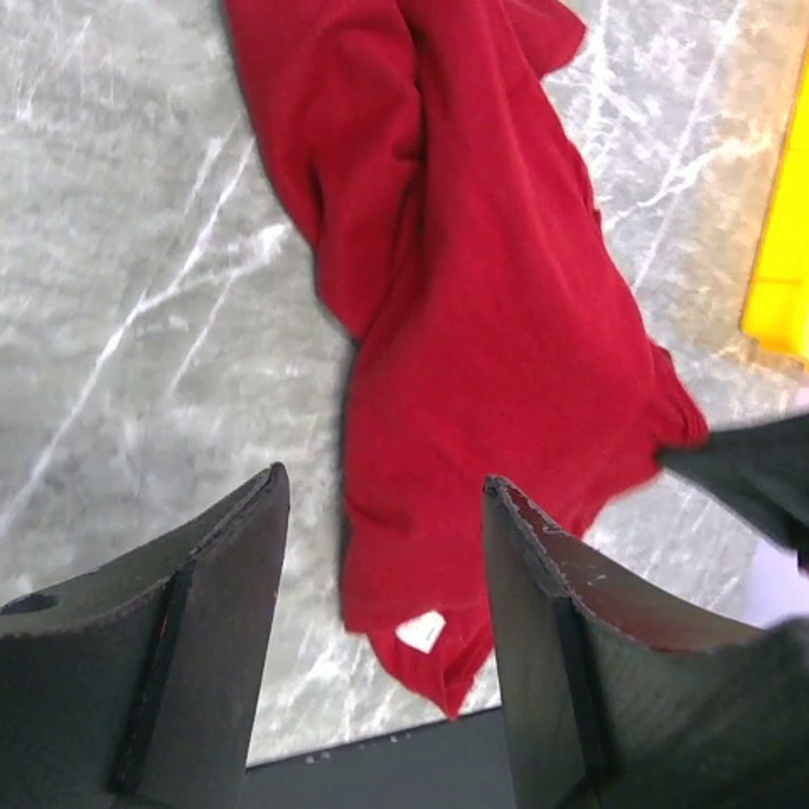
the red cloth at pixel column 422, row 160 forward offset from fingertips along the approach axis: 7.3 inches
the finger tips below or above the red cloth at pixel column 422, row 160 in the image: below
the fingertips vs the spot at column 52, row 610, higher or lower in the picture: higher
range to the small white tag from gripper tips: 10.5 inches
